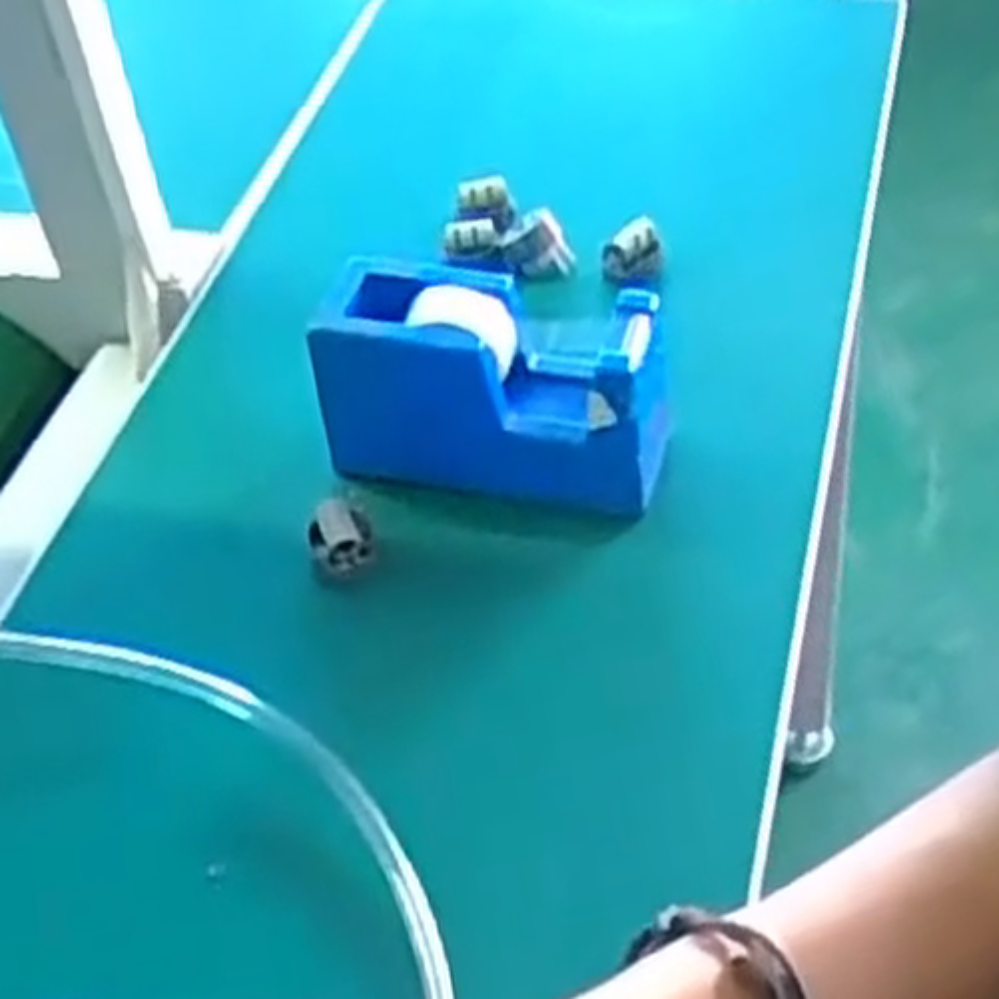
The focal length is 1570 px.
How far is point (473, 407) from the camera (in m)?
0.590
